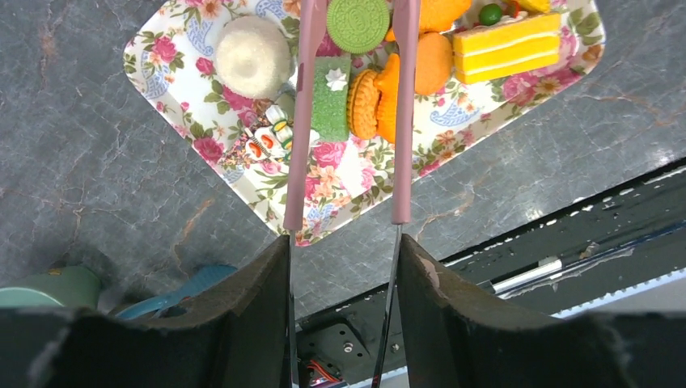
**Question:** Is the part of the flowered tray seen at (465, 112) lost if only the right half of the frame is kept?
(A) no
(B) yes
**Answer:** (A)

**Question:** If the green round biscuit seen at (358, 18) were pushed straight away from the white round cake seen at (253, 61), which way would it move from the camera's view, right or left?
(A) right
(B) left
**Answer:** (A)

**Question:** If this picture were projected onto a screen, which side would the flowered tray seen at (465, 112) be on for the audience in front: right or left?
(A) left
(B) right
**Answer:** (B)

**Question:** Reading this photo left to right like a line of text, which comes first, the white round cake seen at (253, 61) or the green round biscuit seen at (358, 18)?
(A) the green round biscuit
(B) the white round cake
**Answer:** (B)

